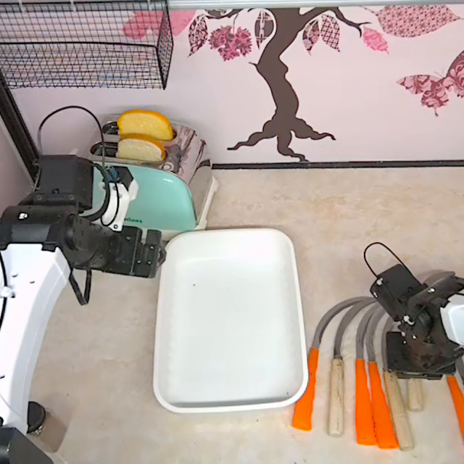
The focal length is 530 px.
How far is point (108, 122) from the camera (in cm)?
105.5
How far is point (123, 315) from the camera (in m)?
0.997
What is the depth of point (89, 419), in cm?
88.1
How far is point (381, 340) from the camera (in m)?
0.950
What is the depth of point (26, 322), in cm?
47.1
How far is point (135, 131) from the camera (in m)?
1.026
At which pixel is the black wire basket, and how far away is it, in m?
(32, 56), 1.078 m
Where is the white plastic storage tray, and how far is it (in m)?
(230, 337), 0.941 m
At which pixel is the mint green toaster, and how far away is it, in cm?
(164, 200), 100.3 cm
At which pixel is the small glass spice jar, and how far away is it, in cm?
(40, 423), 77.4 cm
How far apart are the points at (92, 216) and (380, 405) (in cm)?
55.4
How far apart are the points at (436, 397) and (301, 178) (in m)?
0.556
